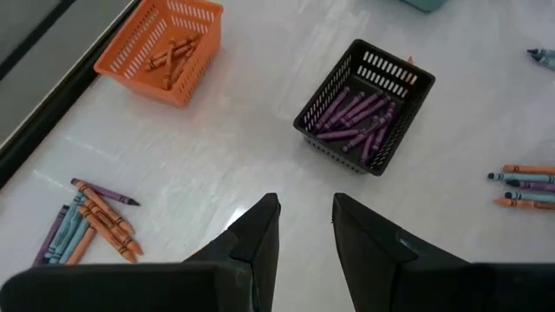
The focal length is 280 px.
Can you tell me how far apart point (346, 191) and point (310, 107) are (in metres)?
0.11

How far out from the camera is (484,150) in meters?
0.36

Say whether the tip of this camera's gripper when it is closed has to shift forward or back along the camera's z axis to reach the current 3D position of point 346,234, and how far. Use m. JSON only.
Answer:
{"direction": "back", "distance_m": 0.021}

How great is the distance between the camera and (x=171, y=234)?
1.070 ft

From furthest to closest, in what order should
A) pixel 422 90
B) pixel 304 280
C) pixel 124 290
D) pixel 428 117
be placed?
1. pixel 428 117
2. pixel 422 90
3. pixel 304 280
4. pixel 124 290

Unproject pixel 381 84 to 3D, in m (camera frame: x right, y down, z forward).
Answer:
(0.139, -0.100, 0.382)

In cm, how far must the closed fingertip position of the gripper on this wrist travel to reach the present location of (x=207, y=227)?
24.7

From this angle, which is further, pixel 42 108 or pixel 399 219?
pixel 42 108

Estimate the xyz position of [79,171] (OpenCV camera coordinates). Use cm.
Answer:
(-25.7, 1.7, 35.6)

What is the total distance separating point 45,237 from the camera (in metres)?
0.33

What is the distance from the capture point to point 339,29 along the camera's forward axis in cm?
43.8

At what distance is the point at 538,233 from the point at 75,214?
21.15 inches

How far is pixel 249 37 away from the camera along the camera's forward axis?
1.425 feet

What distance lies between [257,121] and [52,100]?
0.909ft

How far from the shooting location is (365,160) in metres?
0.35

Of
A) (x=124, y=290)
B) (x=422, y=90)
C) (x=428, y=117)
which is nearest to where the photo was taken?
(x=124, y=290)

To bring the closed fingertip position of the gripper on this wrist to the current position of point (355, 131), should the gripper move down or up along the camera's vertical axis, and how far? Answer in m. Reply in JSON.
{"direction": "up", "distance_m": 0.053}

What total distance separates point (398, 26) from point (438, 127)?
18.1 centimetres

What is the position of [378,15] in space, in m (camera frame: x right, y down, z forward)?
(0.157, -0.228, 0.447)

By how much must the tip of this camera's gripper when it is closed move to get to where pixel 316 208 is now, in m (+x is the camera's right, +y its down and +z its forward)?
(0.034, 0.042, 0.226)

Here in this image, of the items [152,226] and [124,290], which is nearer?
[124,290]

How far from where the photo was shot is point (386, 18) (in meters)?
0.44

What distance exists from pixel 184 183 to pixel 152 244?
0.08m

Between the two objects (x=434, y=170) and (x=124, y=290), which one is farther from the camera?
(x=434, y=170)

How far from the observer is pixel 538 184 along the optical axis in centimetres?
33.8

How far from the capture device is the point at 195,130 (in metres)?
0.38

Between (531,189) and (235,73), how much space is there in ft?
1.35
